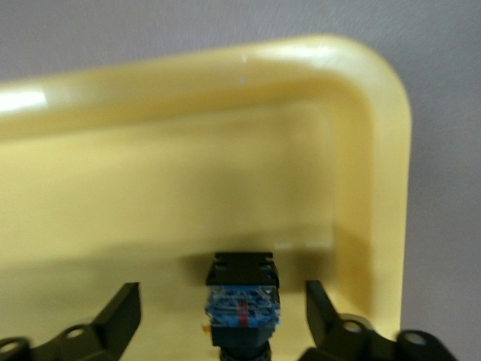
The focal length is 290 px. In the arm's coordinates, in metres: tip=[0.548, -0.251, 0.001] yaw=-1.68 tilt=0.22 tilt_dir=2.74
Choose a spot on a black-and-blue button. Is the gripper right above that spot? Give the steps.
Black-and-blue button: at (242, 301)
Where the gripper would land: (223, 287)
Gap right in the image ≈ 0.012 m
Gap up in the image ≈ 0.008 m, after correcting for the viewing angle (in raw pixels, the point is below the landing spot)
Image right, in the arm's axes = (cos(yaw), sin(yaw)) = (cos(-1.68), sin(-1.68)) = (-0.109, -0.994)
Image up, in the arm's axes = (-sin(yaw), cos(yaw)) = (0.994, -0.109)
Move = gap right * image right + gap up * image up = 0.012 * (-0.109, -0.994) + 0.008 * (0.994, -0.109) = (0.007, -0.013) m
Target = tip + move = (0.548, -0.251) + (0.007, -0.013) = (0.555, -0.264) m
Distance to move = sqrt(0.007^2 + (-0.013)^2) = 0.015 m
Lined up (within 0.02 m)? 0.015 < 0.02, so yes
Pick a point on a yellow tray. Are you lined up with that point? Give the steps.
Yellow tray: at (225, 83)
Where the gripper would land: (223, 287)
Gap right in the image ≈ 0.006 m
Gap up in the image ≈ 0.109 m
Image right, in the arm's axes = (cos(yaw), sin(yaw)) = (cos(-1.68), sin(-1.68)) = (-0.109, -0.994)
Image up, in the arm's axes = (-sin(yaw), cos(yaw)) = (0.994, -0.109)
Move = gap right * image right + gap up * image up = 0.006 * (-0.109, -0.994) + 0.109 * (0.994, -0.109) = (0.108, -0.018) m
Target = tip + move = (0.548, -0.251) + (0.108, -0.018) = (0.656, -0.269) m
Distance to move = sqrt(0.108^2 + (-0.018)^2) = 0.109 m
Lined up (within 0.02 m)? 0.109 >= 0.02, so no
